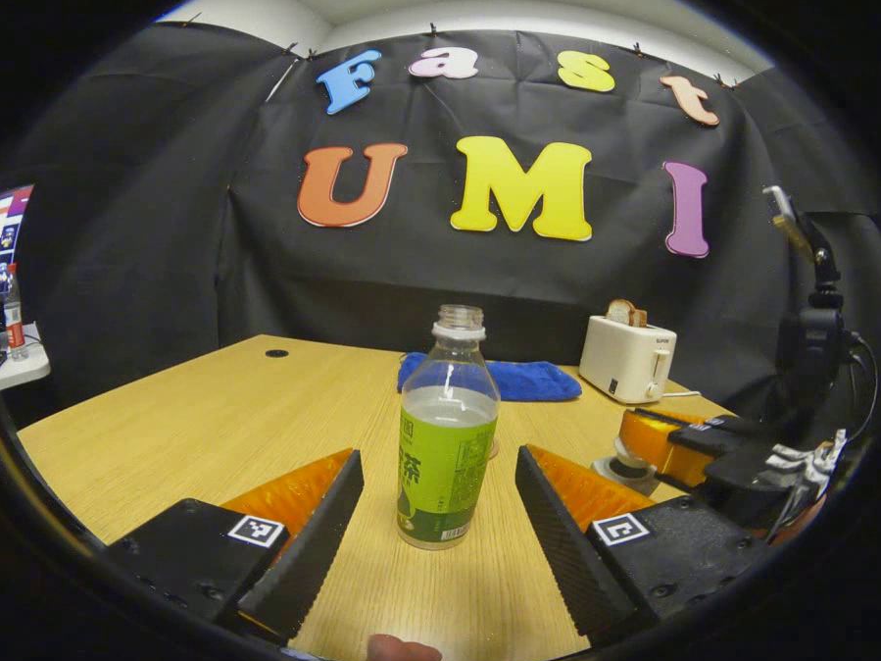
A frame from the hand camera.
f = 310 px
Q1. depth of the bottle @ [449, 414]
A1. Approximately 15 centimetres

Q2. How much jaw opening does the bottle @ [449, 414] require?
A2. Approximately 5 centimetres

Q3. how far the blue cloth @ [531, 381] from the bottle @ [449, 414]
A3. Approximately 42 centimetres

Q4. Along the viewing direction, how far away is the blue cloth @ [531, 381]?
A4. Approximately 54 centimetres

